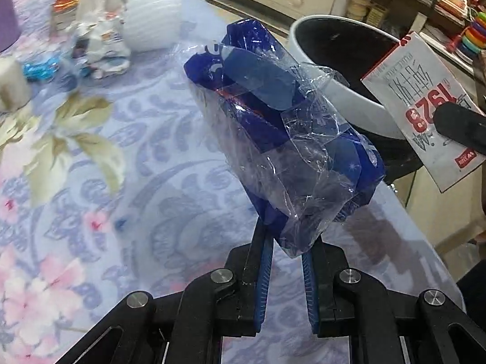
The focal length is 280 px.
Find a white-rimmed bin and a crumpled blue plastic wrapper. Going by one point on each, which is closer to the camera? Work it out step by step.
White-rimmed bin: pixel (338, 87), depth: about 22.8 cm
Crumpled blue plastic wrapper: pixel (292, 146), depth: about 9.6 cm
Compare the depths: 9.6 < 22.8
Closer to the camera: crumpled blue plastic wrapper
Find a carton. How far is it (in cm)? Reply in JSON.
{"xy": [428, 119], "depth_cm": 13.9}
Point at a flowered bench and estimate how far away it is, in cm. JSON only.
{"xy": [72, 209], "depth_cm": 14.5}
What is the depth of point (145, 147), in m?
0.186
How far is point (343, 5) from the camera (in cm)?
111.1
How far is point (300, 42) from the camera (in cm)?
29.6
